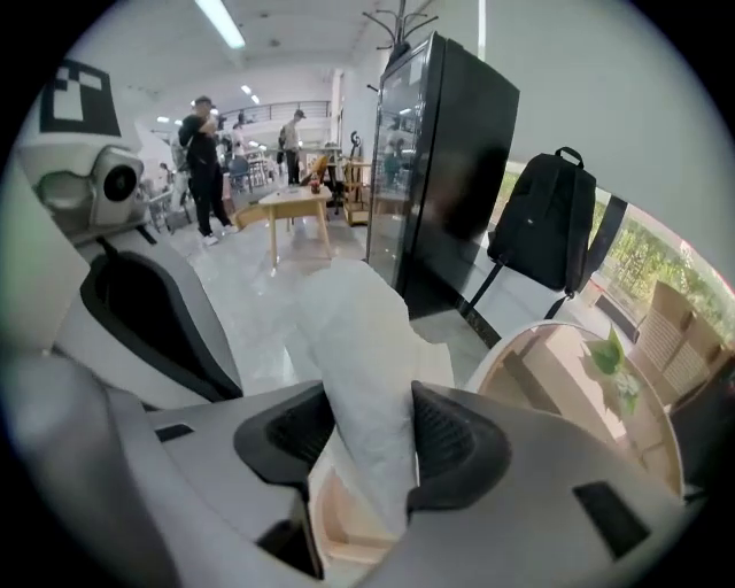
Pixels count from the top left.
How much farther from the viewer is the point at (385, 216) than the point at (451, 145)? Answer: The point at (385, 216) sits 30.2 cm further back.
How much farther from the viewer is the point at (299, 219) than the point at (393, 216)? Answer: The point at (299, 219) sits 160.4 cm further back.
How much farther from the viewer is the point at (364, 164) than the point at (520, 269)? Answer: The point at (364, 164) sits 119.1 cm further back.
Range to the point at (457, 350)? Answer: It's about 75.3 cm away.
